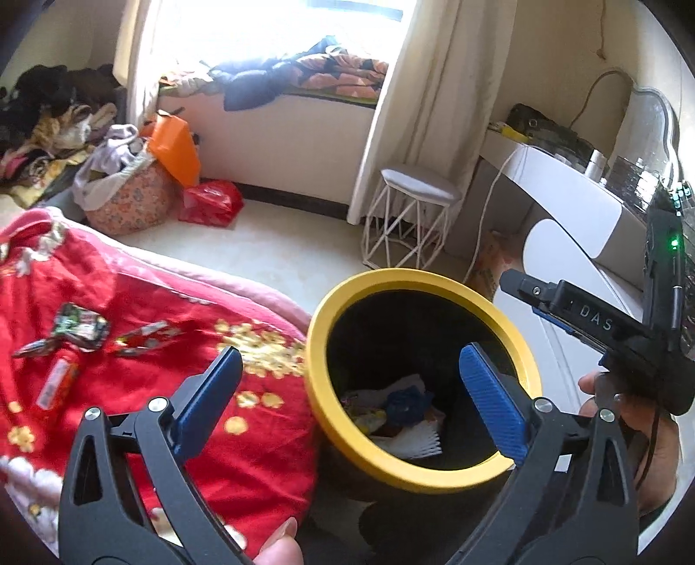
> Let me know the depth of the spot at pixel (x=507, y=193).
44.9 inches
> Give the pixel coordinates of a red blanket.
(x=130, y=304)
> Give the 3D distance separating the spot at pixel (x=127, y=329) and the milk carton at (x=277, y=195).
Milk carton not found
